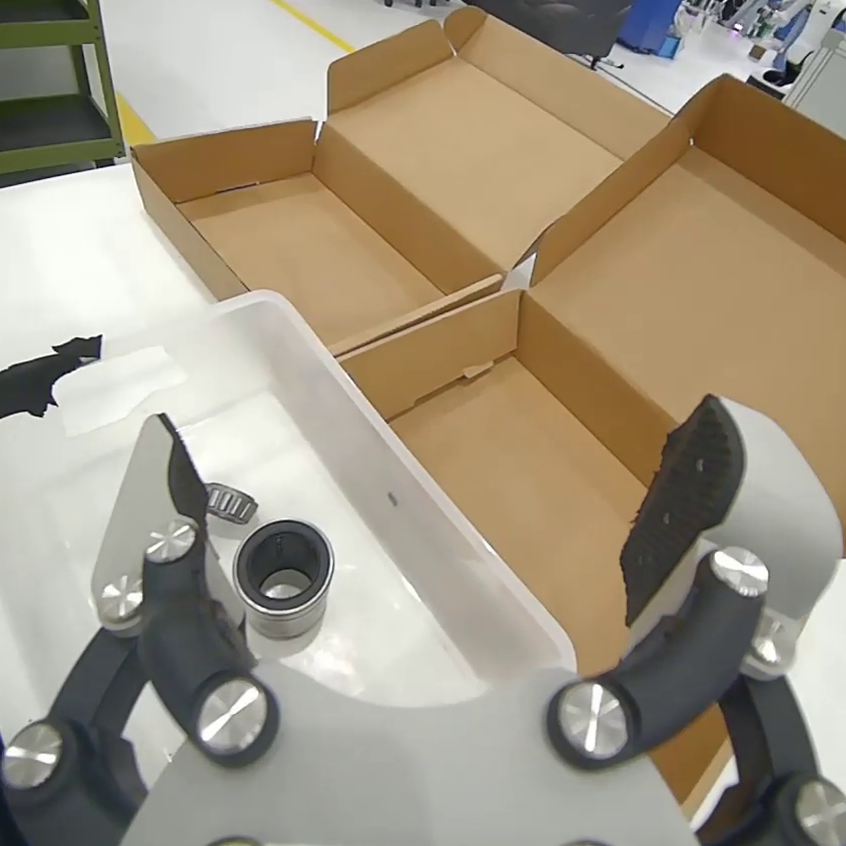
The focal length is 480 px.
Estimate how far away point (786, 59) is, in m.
3.673
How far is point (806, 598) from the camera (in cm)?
7.6
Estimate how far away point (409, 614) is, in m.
0.309
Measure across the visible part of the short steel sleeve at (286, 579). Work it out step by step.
Physical size ≈ 5.0 cm
Opposite edges: (234, 566), (327, 590)
Size in pixels = √((327 - 234)² + (590 - 566)²) = 96 px
